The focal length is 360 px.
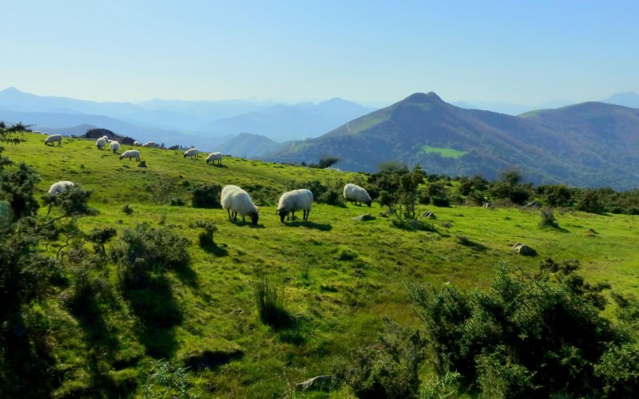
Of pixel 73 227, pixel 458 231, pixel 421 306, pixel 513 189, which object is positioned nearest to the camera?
pixel 421 306

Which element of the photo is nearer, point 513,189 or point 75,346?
point 75,346

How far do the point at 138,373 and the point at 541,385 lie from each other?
28.7ft

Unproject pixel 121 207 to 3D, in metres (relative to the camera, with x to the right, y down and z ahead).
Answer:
(-13.45, 0.57, 24.44)

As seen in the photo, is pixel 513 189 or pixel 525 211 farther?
pixel 513 189

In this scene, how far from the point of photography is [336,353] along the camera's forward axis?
10.7 m

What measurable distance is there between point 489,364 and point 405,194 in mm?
21868

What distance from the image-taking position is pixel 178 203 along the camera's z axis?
29.3 metres

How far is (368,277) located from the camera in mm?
16422

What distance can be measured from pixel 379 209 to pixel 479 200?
648 inches

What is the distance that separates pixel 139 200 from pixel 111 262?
1989cm

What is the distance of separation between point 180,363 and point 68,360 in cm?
242

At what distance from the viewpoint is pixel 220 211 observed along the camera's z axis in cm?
2791

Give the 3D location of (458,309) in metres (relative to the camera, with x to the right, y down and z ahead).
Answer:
(3.64, 2.87, 9.42)

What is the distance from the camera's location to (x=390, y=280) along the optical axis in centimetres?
1650

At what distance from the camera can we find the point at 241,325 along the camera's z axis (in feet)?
36.2

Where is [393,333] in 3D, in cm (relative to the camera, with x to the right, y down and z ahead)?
(203, 368, 991)

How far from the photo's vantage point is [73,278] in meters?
10.6

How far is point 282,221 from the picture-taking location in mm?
24953

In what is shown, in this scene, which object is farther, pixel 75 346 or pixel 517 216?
pixel 517 216

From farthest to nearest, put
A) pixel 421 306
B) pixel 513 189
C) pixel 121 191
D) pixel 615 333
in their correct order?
pixel 513 189
pixel 121 191
pixel 421 306
pixel 615 333

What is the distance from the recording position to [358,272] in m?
16.7

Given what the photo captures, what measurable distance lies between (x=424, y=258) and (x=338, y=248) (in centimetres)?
485
